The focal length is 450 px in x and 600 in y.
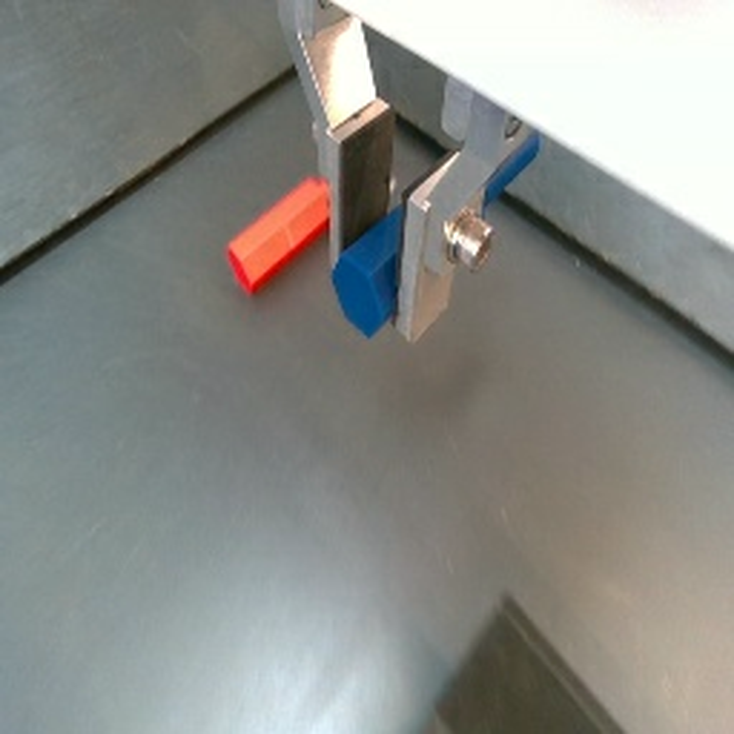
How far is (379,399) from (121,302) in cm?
14.7

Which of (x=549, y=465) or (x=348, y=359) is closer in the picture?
(x=549, y=465)

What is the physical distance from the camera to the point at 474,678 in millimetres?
137

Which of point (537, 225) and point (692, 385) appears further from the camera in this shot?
point (537, 225)

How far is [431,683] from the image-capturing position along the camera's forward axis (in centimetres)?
15.6

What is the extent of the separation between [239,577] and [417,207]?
127 millimetres

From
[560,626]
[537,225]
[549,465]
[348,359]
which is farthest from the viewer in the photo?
[537,225]

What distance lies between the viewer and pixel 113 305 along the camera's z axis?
24.1 cm

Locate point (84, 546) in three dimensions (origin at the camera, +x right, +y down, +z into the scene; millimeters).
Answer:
(-113, 55, 184)

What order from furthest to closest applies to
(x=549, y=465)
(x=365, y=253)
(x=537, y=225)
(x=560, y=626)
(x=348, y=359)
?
(x=537, y=225) > (x=348, y=359) > (x=549, y=465) > (x=560, y=626) > (x=365, y=253)

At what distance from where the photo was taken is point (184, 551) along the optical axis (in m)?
0.181

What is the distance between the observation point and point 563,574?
0.556 feet

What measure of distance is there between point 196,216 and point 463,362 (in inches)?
6.69

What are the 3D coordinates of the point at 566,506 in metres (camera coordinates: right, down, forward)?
(0.084, 0.041, 0.181)

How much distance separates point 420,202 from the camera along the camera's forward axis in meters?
0.112

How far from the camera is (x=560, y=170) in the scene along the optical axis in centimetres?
23.8

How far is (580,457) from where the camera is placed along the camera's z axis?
0.190 meters

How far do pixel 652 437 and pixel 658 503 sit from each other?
2.3 cm

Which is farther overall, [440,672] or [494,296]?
[494,296]

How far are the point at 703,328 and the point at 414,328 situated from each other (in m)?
0.155

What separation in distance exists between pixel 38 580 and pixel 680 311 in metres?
0.294

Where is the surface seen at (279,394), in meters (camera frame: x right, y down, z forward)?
(-0.037, 0.008, 0.211)

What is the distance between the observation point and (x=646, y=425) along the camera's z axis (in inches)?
7.64
